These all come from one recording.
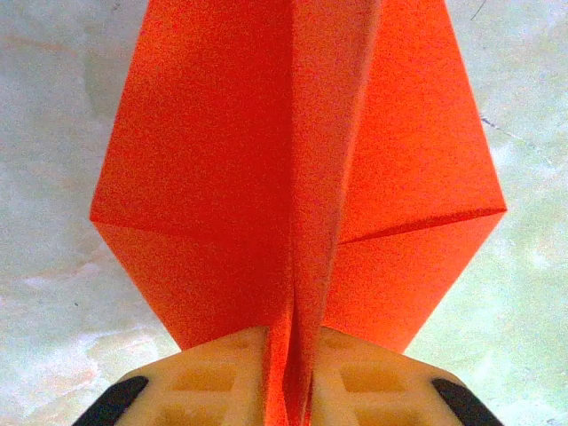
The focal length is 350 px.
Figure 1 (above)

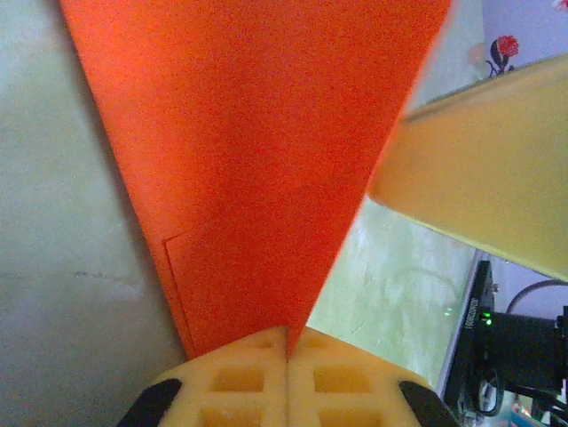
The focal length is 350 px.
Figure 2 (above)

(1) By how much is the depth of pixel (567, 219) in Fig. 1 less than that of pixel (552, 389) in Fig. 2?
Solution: 0.173m
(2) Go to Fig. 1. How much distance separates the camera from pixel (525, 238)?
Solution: Around 0.112m
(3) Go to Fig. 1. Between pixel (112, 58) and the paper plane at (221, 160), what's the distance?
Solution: Around 0.037m
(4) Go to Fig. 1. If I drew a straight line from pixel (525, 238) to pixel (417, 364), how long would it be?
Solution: Around 0.071m
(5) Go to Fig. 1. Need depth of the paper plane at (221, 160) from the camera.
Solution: Around 0.087m
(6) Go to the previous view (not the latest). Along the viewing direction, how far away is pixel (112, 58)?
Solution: Around 0.085m
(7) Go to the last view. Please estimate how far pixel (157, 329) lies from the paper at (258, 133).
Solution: Around 0.047m
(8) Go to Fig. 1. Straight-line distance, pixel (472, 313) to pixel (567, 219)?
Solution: Around 0.043m
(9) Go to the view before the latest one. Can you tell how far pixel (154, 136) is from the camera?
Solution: Around 0.085m
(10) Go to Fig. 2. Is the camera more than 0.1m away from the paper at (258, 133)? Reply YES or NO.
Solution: NO
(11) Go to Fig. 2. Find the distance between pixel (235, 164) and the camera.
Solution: Around 0.076m
